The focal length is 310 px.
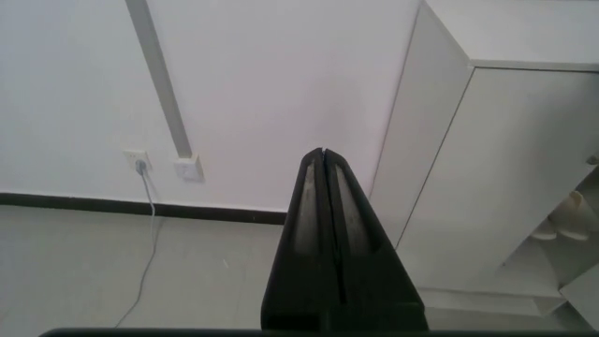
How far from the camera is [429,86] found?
0.57 meters

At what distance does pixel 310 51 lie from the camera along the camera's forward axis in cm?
73.0

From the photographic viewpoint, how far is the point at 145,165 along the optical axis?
103.3 cm

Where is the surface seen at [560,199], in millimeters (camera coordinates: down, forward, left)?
(51, 591, -505)

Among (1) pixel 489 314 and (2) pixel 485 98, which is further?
(1) pixel 489 314

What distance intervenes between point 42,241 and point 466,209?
1413mm

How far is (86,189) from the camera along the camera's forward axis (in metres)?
1.16

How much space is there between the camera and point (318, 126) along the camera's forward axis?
0.88 meters

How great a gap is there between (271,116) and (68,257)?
0.92 m

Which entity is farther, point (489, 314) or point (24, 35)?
point (489, 314)

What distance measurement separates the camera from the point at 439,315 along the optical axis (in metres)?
1.00

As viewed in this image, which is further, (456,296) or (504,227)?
(456,296)

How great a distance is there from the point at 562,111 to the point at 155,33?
2.682 feet

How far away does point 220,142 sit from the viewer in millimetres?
944

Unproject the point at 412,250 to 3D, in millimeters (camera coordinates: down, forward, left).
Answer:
(187, 744, -275)

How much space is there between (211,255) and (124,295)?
0.30 m

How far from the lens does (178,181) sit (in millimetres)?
1081

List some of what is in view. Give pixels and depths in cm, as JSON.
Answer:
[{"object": "cabinet", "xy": [524, 168], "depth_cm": 53.8}]
